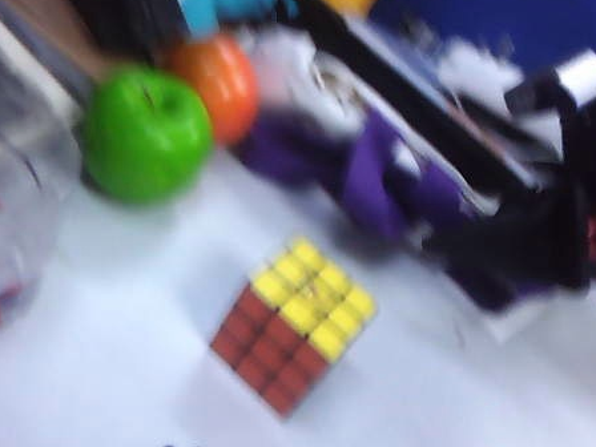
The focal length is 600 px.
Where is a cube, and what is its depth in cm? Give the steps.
Location: (298, 314)
Edge pixels: (242, 377), (341, 269)
Size in pixels = sqrt((341 - 242)**2 + (377 - 269)**2) = 147 px
Physical size ~ 7.7 cm
Depth = focal length * physical size / size in pixels = 600 * 7.7 / 147 = 31.4 cm
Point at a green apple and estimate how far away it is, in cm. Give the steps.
Location: (147, 127)
Edge pixels: (122, 198), (170, 75)
Size in pixels = sqrt((170 - 122)**2 + (198 - 75)**2) = 132 px
Physical size ~ 7.9 cm
Depth = focal length * physical size / size in pixels = 600 * 7.9 / 132 = 35.9 cm
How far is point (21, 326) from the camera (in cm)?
29.2
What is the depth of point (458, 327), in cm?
42.0
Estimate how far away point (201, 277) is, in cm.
35.9
